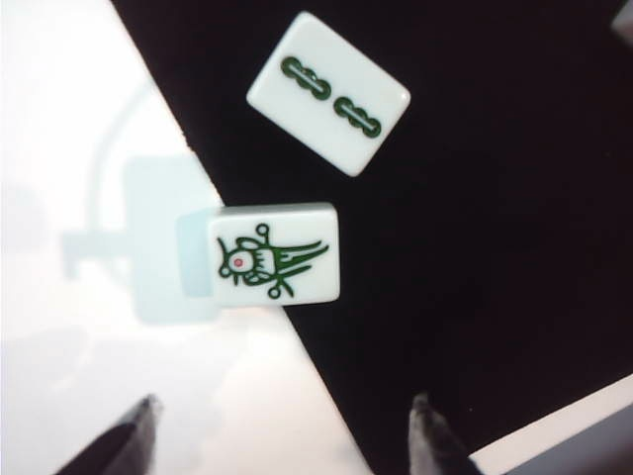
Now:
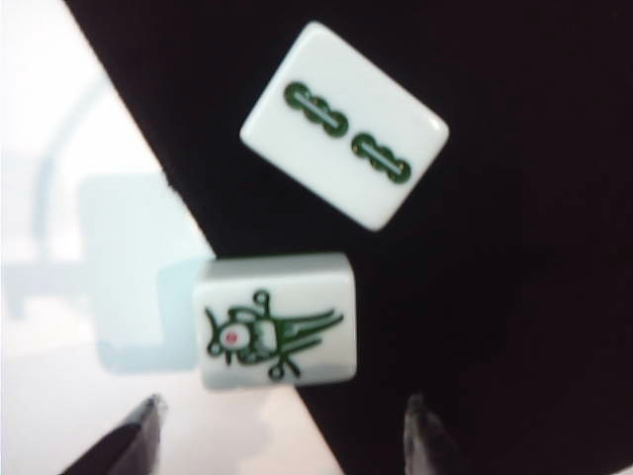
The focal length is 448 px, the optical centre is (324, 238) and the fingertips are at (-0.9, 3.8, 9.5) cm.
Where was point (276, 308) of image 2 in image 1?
[275, 238]
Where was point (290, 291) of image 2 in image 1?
[285, 224]
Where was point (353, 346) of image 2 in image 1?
[337, 271]
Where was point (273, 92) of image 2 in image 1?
[273, 64]
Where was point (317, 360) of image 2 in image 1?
[308, 283]
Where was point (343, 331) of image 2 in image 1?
[328, 258]
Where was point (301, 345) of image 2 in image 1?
[294, 270]
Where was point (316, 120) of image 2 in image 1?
[305, 86]
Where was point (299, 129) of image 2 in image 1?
[292, 92]
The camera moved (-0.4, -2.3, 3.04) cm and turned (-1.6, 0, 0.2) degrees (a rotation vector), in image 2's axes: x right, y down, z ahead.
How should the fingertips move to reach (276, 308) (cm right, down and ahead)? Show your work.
Same point in image 1: (275, 238)
Lens distortion: small
With the camera's turn undone = (275, 238) rotated by (1.6, 0, -0.2) degrees = (275, 226)
Shift in y = 226 − 308 = -82 px
Pixels from centre = 226 − 238 = -12 px
Depth = (focal length × move down − pixels from centre × move ahead) / shift = (448 × (-2.3) − (-12) × 3.04) / (-82) = (-1030.4 − (-36.48)) / (-82) = -993.92 / (-82) = 12.1 cm
Right of the camera = (x − centre x) × depth / focal length = (276 − 324) × 12.1 / 448 = -1.3 cm
Down from the camera = (y − centre y) × depth / focal length = (308 − 238) × 12.1 / 448 = 1.9 cm
Offset = (right, down, depth) − fingertips = (-1.3, 1.9, 12.1) − (-0.9, 3.8, 9.5) = (-0.4, -1.9, 2.6) cm
Would closing now pinch that exact spot? no
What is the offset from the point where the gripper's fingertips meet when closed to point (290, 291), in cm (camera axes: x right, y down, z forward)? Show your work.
Same point in image 1: (285, 224)
Lens distortion: small
With the camera's turn undone = (285, 224) rotated by (1.6, 0, -0.2) degrees = (285, 212)
Shift in y = 212 − 291 = -79 px
Pixels from centre = 212 − 238 = -26 px
Depth = (focal length × move down − pixels from centre × move ahead) / shift = (448 × (-2.3) − (-26) × 3.04) / (-79) = (-1030.4 − (-79.04)) / (-79) = -951.36 / (-79) = 12.0 cm
Right of the camera = (x − centre x) × depth / focal length = (290 − 324) × 12.0 / 448 = -0.9 cm
Down from the camera = (y − centre y) × depth / focal length = (291 − 238) × 12.0 / 448 = 1.4 cm
Offset = (right, down, depth) − fingertips = (-0.9, 1.4, 12.0) − (-0.9, 3.8, 9.5) = (0.0, -2.4, 2.5) cm
Would closing now pinch that exact spot? no
